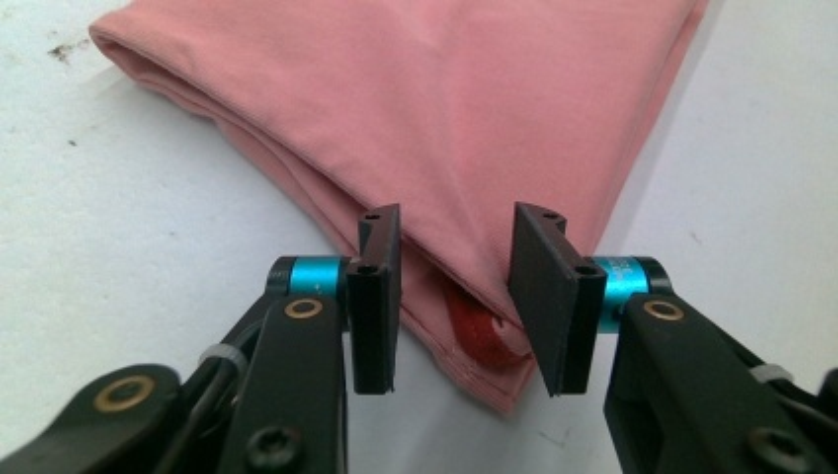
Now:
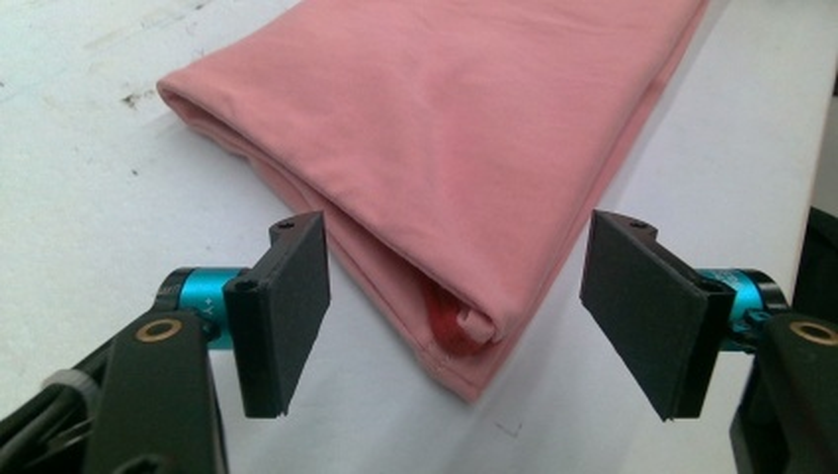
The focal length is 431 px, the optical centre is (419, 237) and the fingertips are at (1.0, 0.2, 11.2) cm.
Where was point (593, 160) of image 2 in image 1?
[633, 109]
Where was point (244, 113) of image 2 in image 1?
[206, 66]
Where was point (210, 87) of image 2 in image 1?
[160, 34]
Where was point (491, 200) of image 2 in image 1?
[517, 163]
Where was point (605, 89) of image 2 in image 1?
[642, 22]
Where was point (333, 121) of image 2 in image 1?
[319, 72]
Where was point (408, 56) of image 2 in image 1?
out of view
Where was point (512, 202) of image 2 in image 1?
[544, 165]
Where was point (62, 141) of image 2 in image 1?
out of view
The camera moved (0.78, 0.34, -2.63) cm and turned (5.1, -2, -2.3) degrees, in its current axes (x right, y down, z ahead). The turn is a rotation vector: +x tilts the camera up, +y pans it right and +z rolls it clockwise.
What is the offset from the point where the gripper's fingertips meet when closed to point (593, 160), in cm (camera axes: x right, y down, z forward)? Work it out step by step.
Match in image 1: (633, 109)
Lens distortion: small
With the camera's turn undone = (633, 109) rotated by (-5.1, 2, 2.3) degrees = (651, 157)
Disparity in x = 651 − 593 = 58 px
Pixels from centre = 651 − 419 = 232 px
Depth = (focal length × move right − pixels from centre × move ahead) / disparity = (431 × 0.78 − 232 × (-2.63)) / 58 = (336.18 − (-610.16)) / 58 = 946.34 / 58 = 16.3 cm
Right of the camera = (x − centre x) × depth / focal length = (593 − 419) × 16.3 / 431 = 6.6 cm
Down from the camera = (y − centre y) × depth / focal length = (160 − 237) × 16.3 / 431 = -2.9 cm
Offset = (right, down, depth) − fingertips = (6.6, -2.9, 16.3) − (1.0, 0.2, 11.2) = (5.6, -3.1, 5.1) cm
Would the fingertips close on that exact spot? no
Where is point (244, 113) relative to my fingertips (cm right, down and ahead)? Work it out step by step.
Match in image 1: (206, 66)
Lens distortion: small
With the camera's turn undone = (206, 66) rotated by (-5.1, 2, 2.3) degrees = (237, 104)
Disparity in y = 104 − 113 = -9 px, too small to triangulate
Depth by eye ≈ 15.5 cm
Right of the camera = (x − centre x) × depth / focal length = (244 − 419) × 15.5 / 431 = -6.3 cm
Down from the camera = (y − centre y) × depth / focal length = (113 − 237) × 15.5 / 431 = -4.5 cm
Offset = (right, down, depth) − fingertips = (-6.3, -4.5, 15.5) − (1.0, 0.2, 11.2) = (-7.3, -4.7, 4.3) cm
Would the fingertips close on that exact spot? no
